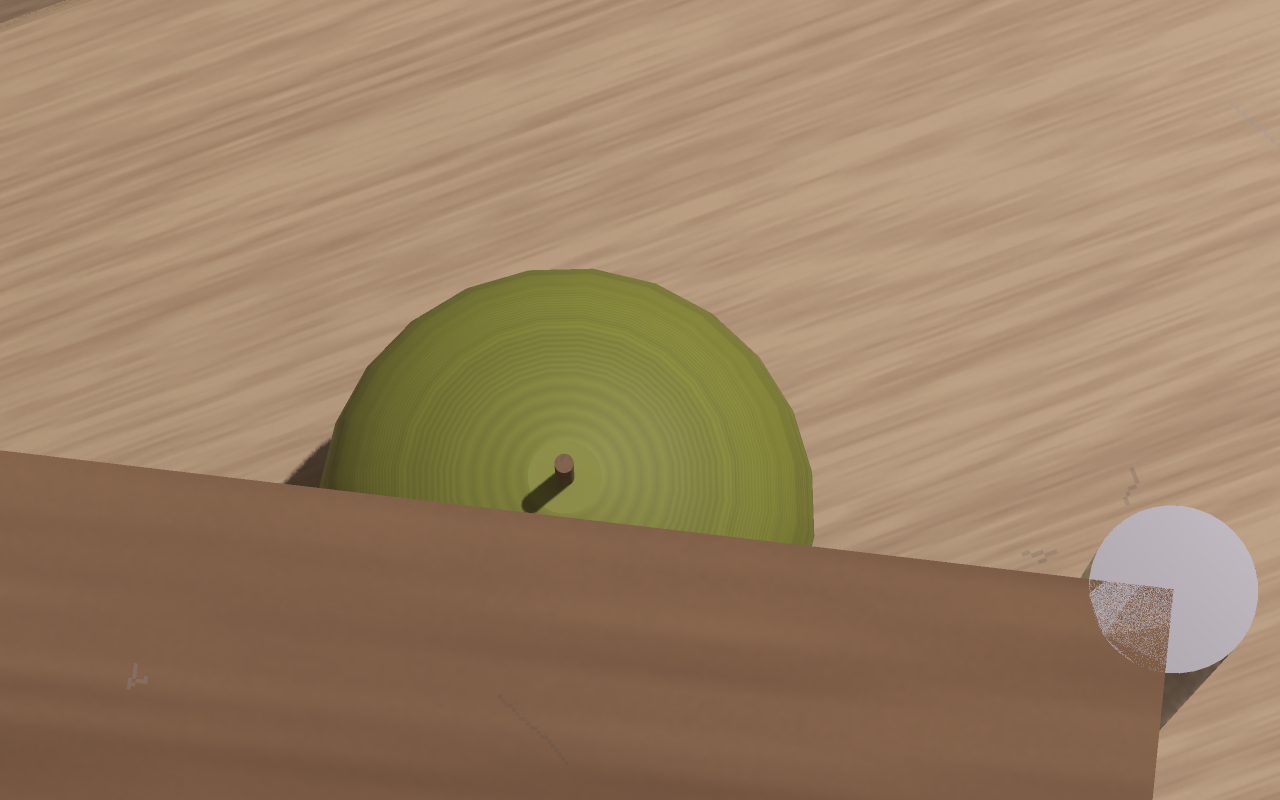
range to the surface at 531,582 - 38 centimetres
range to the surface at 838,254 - 71 centimetres
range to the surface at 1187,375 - 71 centimetres
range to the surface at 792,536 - 66 centimetres
